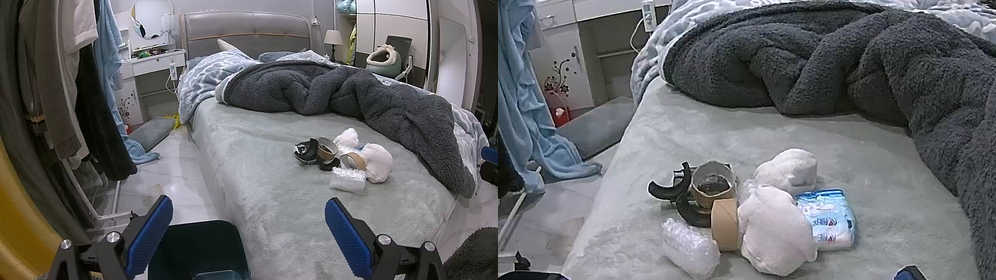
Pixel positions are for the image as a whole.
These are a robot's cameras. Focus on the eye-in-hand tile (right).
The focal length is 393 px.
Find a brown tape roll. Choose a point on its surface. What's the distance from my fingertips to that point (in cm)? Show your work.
Where the fingertips would meet: pixel (737, 268), depth ≈ 12.9 cm
Brown tape roll: pixel (725, 223), depth ≈ 33.0 cm
Ahead = object depth - fingertip depth = 33.0 - 12.9 = 20.1 cm
Right of the fingertips ≈ -0.8 cm
Down from the fingertips ≈ 1.8 cm
Total distance = √(ahead² + right² + down²) = √(20.1² + (-0.8)² + 1.8²) = 20.2 cm
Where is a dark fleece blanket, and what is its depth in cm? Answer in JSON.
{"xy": [957, 86], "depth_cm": 41.1}
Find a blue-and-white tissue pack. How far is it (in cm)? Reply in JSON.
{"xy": [827, 219], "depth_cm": 34.6}
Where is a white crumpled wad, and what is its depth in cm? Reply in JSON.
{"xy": [775, 230], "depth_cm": 30.5}
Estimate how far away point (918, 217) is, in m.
0.359
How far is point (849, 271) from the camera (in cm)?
30.9
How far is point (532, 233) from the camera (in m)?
1.135
